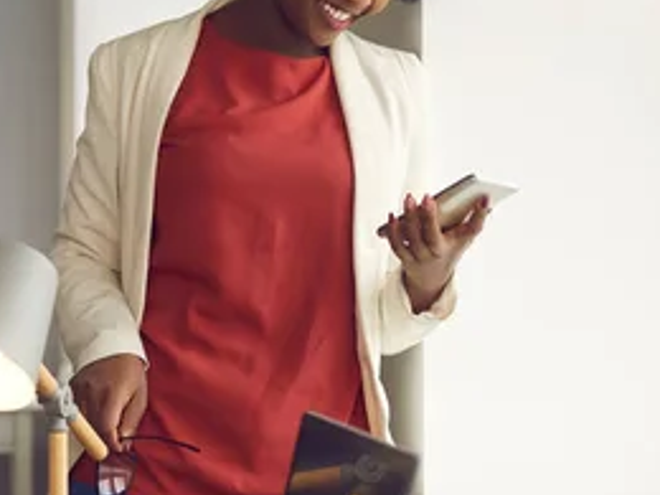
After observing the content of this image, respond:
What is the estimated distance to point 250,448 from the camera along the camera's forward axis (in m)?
1.97

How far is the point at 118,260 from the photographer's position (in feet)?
6.81

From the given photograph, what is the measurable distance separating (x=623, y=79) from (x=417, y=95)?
0.29 m

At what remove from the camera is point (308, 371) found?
2006mm

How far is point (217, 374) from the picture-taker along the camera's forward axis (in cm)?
198

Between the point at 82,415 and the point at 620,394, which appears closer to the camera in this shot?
the point at 82,415

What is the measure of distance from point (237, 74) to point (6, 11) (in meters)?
3.11

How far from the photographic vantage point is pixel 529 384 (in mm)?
2221

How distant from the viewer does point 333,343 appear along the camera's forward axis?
6.63ft

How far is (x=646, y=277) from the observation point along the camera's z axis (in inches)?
88.7

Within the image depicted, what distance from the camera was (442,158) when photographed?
7.17 ft

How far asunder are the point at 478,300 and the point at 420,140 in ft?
0.74

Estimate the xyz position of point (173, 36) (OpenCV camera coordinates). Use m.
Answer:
(-0.17, -0.23, 2.05)

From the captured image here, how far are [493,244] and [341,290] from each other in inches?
10.6

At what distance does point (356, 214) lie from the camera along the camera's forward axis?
2.00m

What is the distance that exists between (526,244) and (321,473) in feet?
2.72

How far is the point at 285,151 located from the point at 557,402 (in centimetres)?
49

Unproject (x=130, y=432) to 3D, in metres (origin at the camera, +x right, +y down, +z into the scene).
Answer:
(-0.20, 0.19, 1.92)

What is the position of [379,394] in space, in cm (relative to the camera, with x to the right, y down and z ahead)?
(5, 16, 202)
